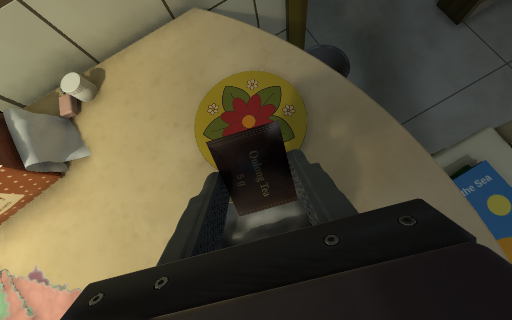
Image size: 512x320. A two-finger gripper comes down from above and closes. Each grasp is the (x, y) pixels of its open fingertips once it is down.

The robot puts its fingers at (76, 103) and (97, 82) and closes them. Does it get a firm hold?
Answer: Yes

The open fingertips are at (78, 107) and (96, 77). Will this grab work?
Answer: Yes

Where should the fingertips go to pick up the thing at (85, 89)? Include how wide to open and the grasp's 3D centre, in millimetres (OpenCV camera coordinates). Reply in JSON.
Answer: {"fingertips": [[72, 100], [97, 82]], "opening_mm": 47, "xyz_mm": [-270, -108, 373]}

